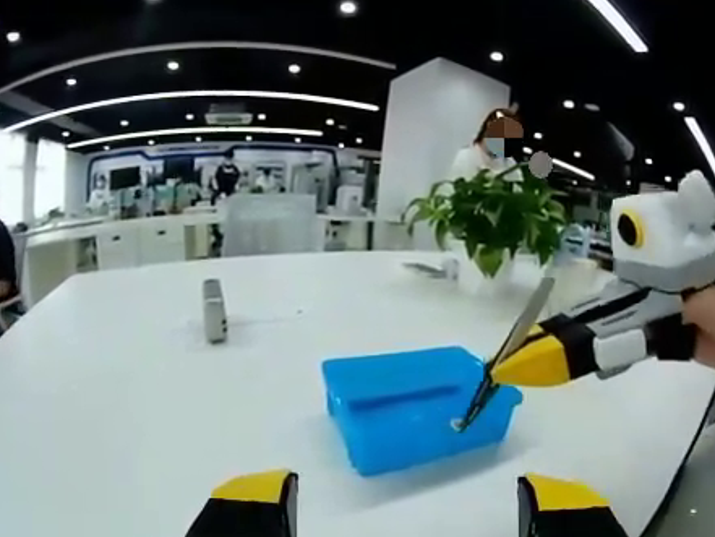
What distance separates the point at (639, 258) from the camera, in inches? 6.8
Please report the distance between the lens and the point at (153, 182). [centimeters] 449.5
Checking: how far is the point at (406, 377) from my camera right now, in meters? 0.358
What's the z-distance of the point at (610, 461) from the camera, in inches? 9.0
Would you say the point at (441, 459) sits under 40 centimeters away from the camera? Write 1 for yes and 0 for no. 1
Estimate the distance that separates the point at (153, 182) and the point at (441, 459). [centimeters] 555.9
